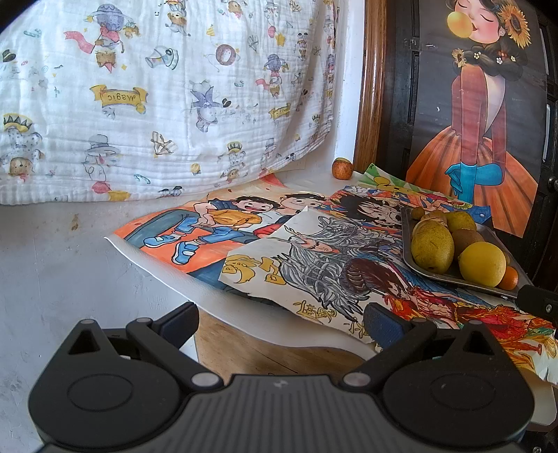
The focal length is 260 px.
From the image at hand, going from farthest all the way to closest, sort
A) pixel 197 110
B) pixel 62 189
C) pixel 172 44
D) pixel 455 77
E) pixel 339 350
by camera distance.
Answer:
pixel 455 77 → pixel 197 110 → pixel 172 44 → pixel 62 189 → pixel 339 350

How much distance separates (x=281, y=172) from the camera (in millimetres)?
588

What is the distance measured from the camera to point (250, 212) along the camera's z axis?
38.8 centimetres

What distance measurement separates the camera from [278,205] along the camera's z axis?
0.436 meters

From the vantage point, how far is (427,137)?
828 millimetres

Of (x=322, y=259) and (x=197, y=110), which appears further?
(x=197, y=110)

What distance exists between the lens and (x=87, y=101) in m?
0.177

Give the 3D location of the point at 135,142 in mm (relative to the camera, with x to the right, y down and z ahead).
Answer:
(-165, -112, 245)

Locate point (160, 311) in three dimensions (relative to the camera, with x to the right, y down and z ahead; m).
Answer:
(-0.198, 0.115, 0.385)

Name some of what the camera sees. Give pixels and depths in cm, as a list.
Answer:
- printed white cloth (157,98): 24.5 cm

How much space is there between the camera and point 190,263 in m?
0.231

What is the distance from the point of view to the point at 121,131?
0.740 ft

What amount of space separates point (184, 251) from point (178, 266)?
0.025m

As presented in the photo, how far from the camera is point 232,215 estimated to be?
0.365 metres

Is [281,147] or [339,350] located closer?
[339,350]

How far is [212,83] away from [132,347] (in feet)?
1.119

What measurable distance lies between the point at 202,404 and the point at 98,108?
28.4cm

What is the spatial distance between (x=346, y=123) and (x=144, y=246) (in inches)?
29.55
